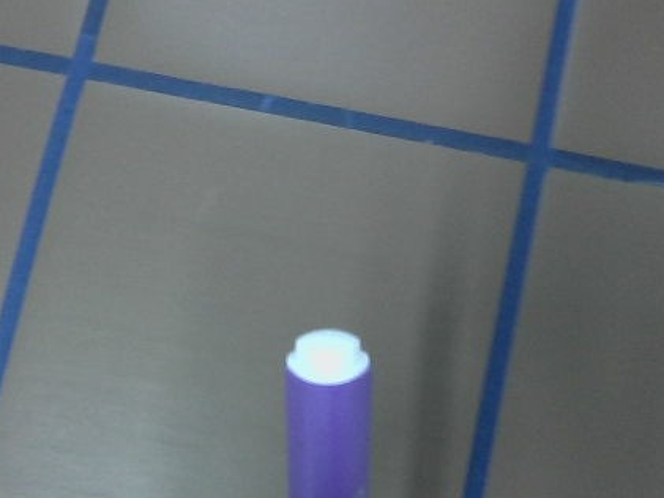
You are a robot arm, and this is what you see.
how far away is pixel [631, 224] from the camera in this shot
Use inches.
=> roughly 16.9 inches
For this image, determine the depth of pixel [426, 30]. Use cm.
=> roughly 45.0 centimetres
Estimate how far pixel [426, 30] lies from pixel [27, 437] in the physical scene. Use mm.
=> roughly 324 millimetres
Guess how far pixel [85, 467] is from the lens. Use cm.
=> roughly 36.5 centimetres
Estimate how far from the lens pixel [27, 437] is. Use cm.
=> roughly 36.6 centimetres
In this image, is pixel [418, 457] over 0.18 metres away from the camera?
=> yes
